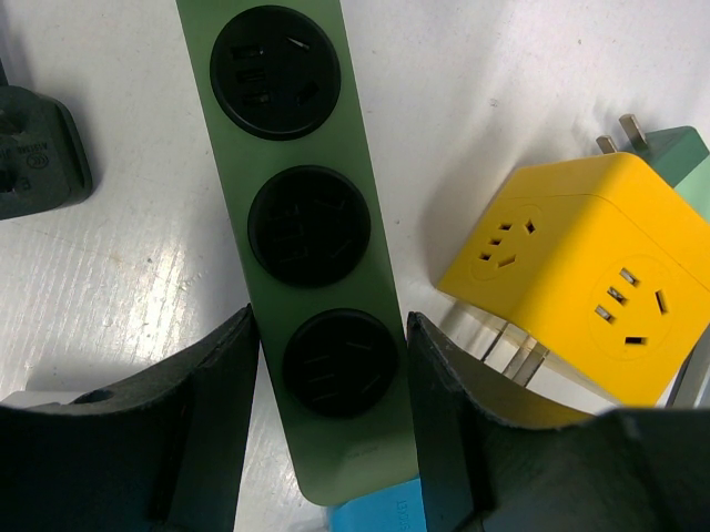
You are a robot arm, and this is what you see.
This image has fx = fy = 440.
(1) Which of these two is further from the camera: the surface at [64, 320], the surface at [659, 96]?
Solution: the surface at [659, 96]
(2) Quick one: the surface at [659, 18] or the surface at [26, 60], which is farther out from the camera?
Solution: the surface at [659, 18]
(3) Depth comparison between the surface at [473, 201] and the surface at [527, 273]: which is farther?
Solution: the surface at [473, 201]
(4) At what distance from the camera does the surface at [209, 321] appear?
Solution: about 15.6 cm
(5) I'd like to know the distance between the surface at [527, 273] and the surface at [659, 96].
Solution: about 12.5 cm
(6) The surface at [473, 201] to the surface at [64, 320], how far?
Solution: about 15.4 cm
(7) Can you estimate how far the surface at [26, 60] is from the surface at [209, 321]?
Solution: about 10.0 cm
